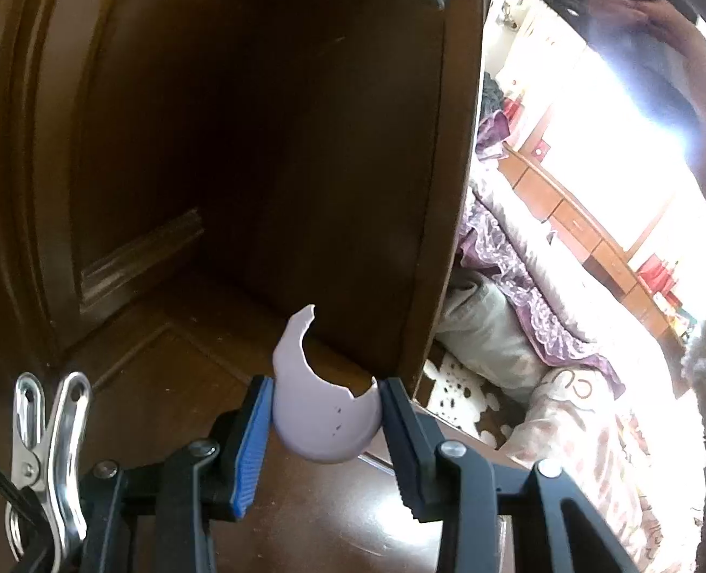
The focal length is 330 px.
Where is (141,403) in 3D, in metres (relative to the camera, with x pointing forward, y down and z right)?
(0.138, 0.060, -0.108)

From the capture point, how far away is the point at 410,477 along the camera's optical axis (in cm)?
7.2

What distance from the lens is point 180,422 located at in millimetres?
144

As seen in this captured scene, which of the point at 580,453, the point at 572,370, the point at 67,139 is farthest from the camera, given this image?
the point at 572,370

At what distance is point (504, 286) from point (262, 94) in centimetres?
31.6

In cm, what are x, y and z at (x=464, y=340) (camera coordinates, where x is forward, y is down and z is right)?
(37.4, 6.3, 13.2)

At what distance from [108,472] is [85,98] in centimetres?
11.7

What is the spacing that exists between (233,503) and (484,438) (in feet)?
1.172

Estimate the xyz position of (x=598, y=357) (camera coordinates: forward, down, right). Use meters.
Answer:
(0.350, 0.090, 0.335)

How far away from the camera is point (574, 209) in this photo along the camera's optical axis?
2241 millimetres

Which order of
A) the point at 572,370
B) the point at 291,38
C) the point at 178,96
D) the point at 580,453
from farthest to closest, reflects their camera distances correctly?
the point at 572,370, the point at 580,453, the point at 291,38, the point at 178,96

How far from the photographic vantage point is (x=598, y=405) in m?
0.316

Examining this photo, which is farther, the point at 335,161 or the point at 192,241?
the point at 192,241

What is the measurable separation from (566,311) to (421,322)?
0.298m

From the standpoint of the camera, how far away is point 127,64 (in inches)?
3.18

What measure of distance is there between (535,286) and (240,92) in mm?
383

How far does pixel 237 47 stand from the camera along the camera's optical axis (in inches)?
5.34

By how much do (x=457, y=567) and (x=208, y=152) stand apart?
226 mm

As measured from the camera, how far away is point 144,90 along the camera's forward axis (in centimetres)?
10.0

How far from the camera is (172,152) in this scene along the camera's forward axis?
149 millimetres

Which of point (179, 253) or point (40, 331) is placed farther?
point (179, 253)

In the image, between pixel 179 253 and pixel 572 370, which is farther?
pixel 572 370

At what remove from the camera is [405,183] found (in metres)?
0.178
